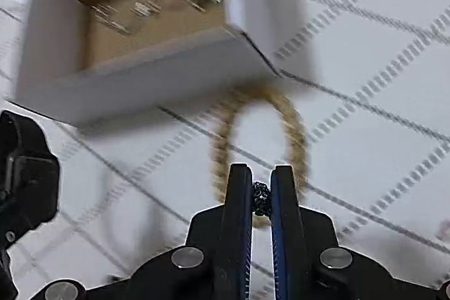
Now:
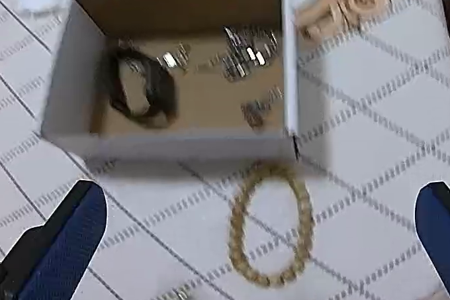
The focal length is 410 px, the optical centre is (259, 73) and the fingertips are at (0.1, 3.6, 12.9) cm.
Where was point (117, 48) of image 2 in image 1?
[93, 11]
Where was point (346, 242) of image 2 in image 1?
[351, 162]
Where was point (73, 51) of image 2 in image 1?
[45, 19]
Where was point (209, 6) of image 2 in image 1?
out of view
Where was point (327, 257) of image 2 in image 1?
[327, 183]
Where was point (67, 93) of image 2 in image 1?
[43, 59]
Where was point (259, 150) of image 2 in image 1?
[228, 70]
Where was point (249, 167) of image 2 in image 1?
[227, 95]
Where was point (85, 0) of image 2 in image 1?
out of view
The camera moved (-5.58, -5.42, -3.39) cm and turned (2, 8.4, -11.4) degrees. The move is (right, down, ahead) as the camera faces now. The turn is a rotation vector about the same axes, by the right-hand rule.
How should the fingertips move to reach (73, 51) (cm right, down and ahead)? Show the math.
Same point in image 1: (45, 19)
Lens distortion: too large to triangulate
Depth by eye ≈ 30.6 cm
Right of the camera ≈ -15.0 cm
Down from the camera ≈ -1.7 cm
From the fingertips = (right, down, depth) − fingertips = (-15.0, -1.7, 30.6) − (0.1, 3.6, 12.9) = (-15.1, -5.3, 17.7) cm
If I closed now, would that point be between the fingertips? no
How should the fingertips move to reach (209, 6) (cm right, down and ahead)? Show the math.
Same point in image 1: out of view, so can't triangulate
Depth by eye ≈ 32.3 cm
Right of the camera = (x − centre x) × depth / focal length = (209 − 259) × 32.3 / 410 = -3.9 cm
Down from the camera = (y − centre y) × depth / focal length = (6 − 73) × 32.3 / 410 = -5.3 cm
From the fingertips = (right, down, depth) − fingertips = (-3.9, -5.3, 32.3) − (0.1, 3.6, 12.9) = (-4.0, -8.9, 19.4) cm
If I closed now, would that point be between the fingertips? no
